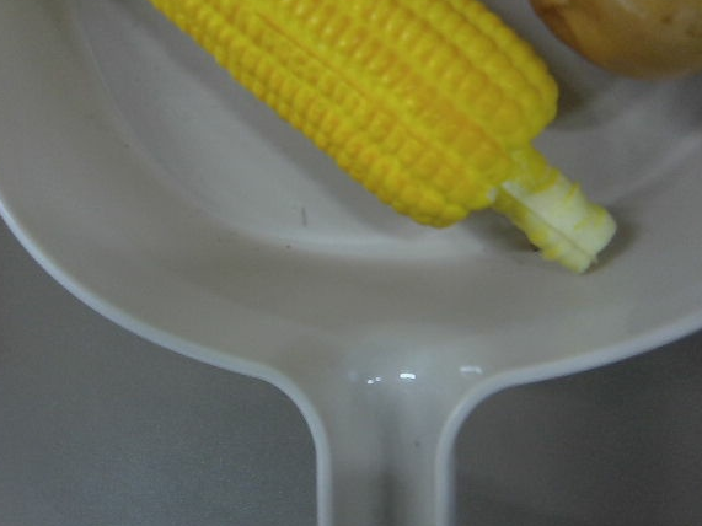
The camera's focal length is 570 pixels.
Please estimate how far the surface at (385,436) lies from the surface at (534,90). In centimeters, please. Round it. 9 centimeters.
Range to the surface at (385,436) (centimeters)? Round it. 14 centimeters.
Estimate the distance from the camera to the surface at (32,430). In centimeters, please. Round it. 28 centimeters.
Are the camera and the surface at (317,192) less than 30 centimeters apart? Yes.
